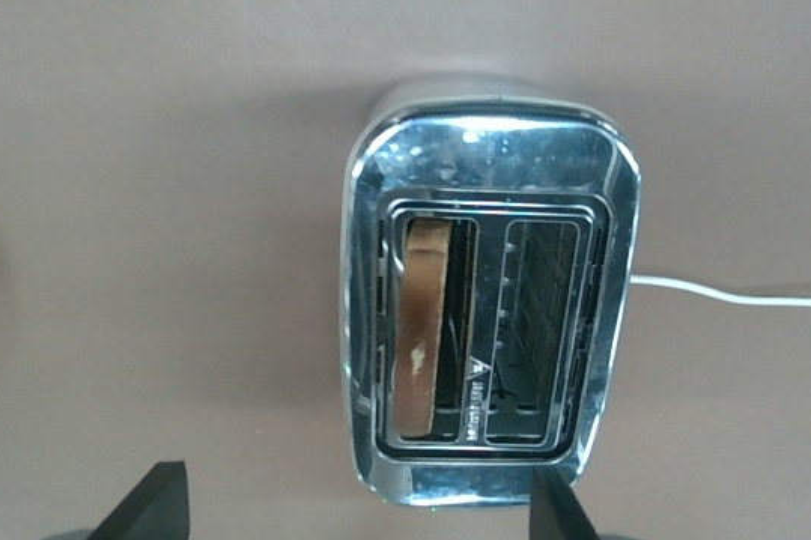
Edge to edge, how wide is the toaster @ (x=491, y=190)?
~0.154 meters

